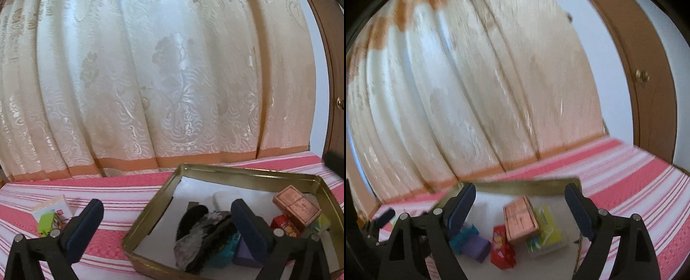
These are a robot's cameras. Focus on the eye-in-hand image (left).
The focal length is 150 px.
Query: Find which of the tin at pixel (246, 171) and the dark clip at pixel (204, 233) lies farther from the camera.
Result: the tin
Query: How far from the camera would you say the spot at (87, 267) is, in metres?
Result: 0.124 metres
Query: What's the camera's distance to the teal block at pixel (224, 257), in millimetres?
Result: 113 millimetres
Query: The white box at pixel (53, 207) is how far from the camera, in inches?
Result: 7.4 inches
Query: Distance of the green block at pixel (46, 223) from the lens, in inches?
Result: 6.1 inches
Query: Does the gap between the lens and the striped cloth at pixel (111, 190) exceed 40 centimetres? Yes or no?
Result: no
